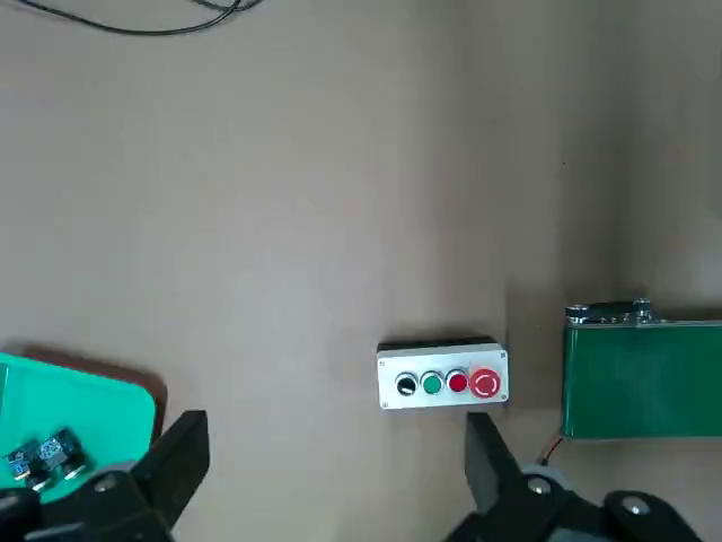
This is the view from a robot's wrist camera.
In this picture, how far from the camera is the spot at pixel <377, 209>, in centimetres? Leave out the unit.
Answer:
61.3
Tell me how far into the scene the spot at pixel <261, 173> sits, measured from the camera. I need it in centimetres. Leave out the unit.
Answer:
61.1
Depth to the spot at pixel <204, 313>, please. I need it in centimetres. Leave out the unit.
Answer:
64.1
Determine the distance from the spot at pixel <377, 209> to the spot at pixel <350, 215>. I need it in centimetres. Leave out the unit.
Answer:
3.9
